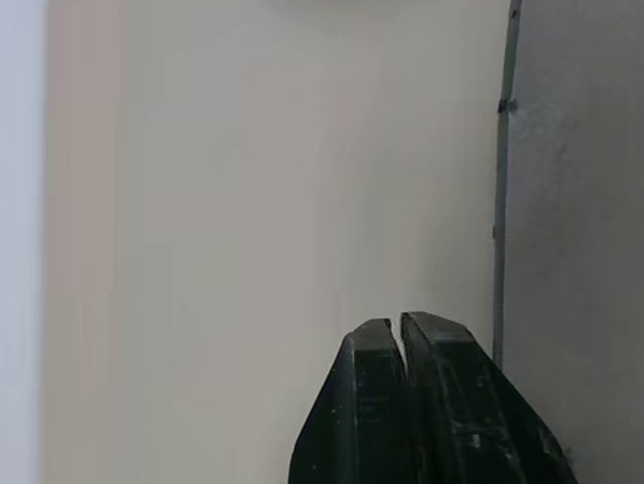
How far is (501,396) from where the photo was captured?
0.070m

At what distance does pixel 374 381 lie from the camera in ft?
0.243

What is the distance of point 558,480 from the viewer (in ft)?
0.199

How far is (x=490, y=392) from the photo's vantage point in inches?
2.76

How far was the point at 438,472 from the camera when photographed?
2.50 inches

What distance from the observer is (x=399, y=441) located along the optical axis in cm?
6.5

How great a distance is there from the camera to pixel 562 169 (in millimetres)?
103

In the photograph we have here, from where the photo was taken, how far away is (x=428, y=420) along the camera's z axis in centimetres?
7.2
